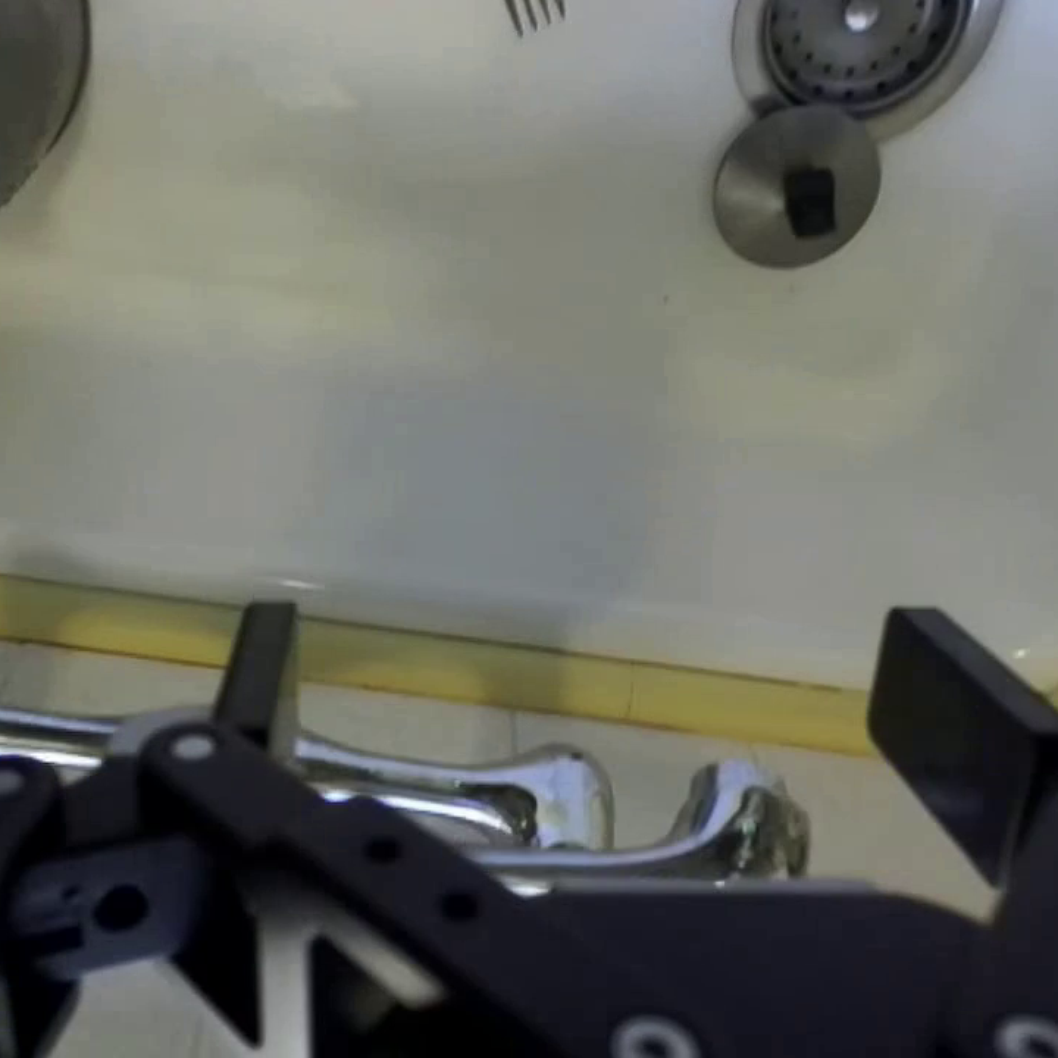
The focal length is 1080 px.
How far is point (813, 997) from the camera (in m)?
0.084
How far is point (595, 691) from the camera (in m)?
0.486
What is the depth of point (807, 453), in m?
0.579
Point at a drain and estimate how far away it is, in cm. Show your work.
Position in the image: (864, 56)
Edges: (736, 69), (970, 69)
Size in pixels = 970 - 736 = 234 px
Real size ≈ 10.1 cm
Distance = focal length × real size / size in pixels = 1080 × 10.1 / 234 = 46.6 cm
